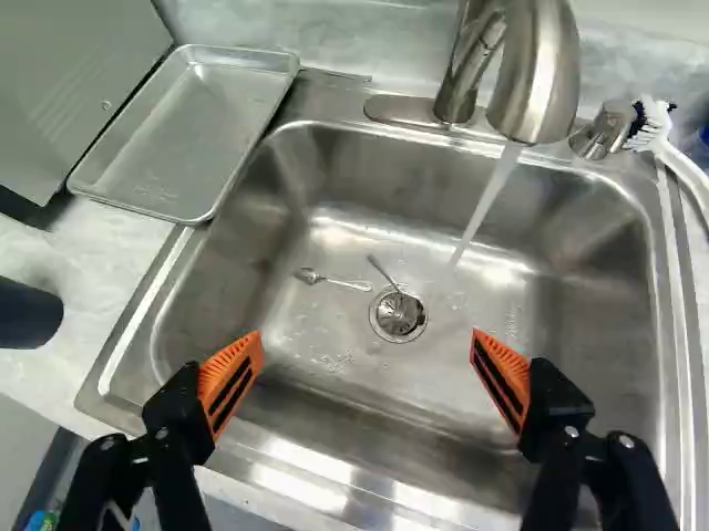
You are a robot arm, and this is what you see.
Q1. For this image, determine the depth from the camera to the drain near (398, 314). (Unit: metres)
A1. Depth: 0.514 m.

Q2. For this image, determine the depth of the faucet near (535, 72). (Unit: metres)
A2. Depth: 0.146 m.

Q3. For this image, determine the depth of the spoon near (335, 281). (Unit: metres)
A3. Depth: 0.536 m.

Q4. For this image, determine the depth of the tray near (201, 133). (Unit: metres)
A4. Depth: 0.398 m.

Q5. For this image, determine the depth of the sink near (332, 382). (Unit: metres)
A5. Depth: 0.475 m.

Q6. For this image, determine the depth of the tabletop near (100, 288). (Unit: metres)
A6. Depth: 0.320 m.

